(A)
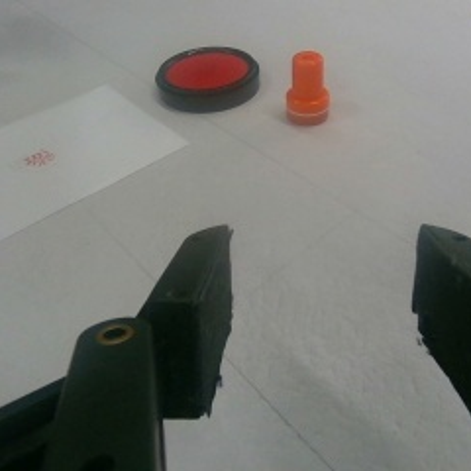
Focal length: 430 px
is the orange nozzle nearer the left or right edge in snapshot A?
Right
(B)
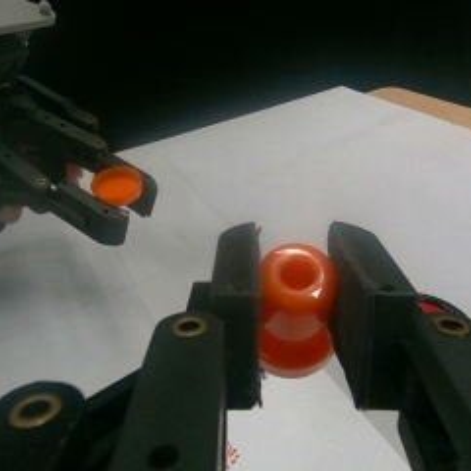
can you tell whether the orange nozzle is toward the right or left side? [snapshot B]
Left
